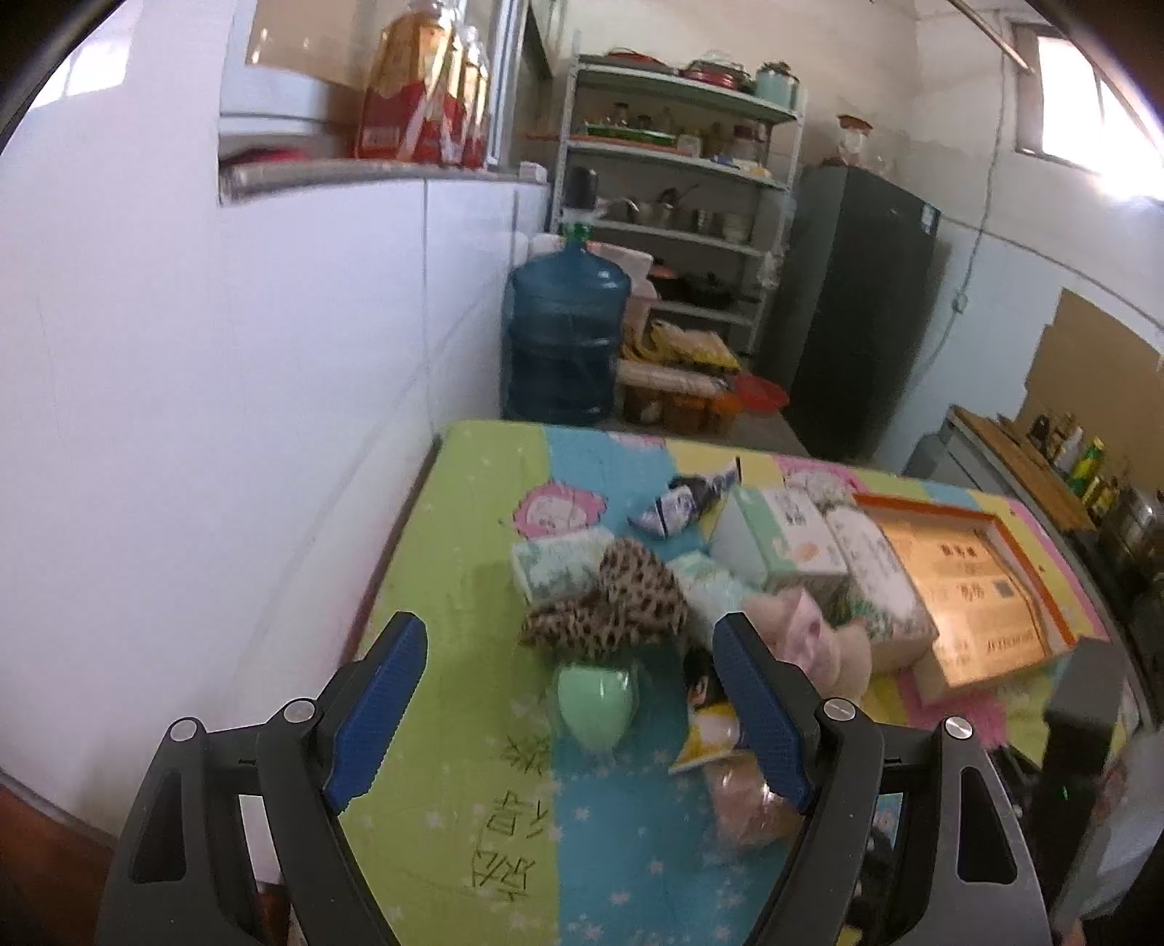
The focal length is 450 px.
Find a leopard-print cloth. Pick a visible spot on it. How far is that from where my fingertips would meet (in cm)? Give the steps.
Where the fingertips would meet: at (572, 615), depth ≈ 13.1 cm
Leopard-print cloth: at (636, 602), depth ≈ 23.1 cm
Forward = object depth - fingertip depth = 23.1 - 13.1 = 10.0 cm
Right of the fingertips ≈ 3.4 cm
Down from the fingertips ≈ 2.0 cm
Straight-line distance = √(forward² + right² + down²) = √(10.0² + 3.4² + 2.0²) = 10.7 cm
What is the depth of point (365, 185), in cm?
21.0
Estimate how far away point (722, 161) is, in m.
1.528
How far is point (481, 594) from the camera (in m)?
0.304
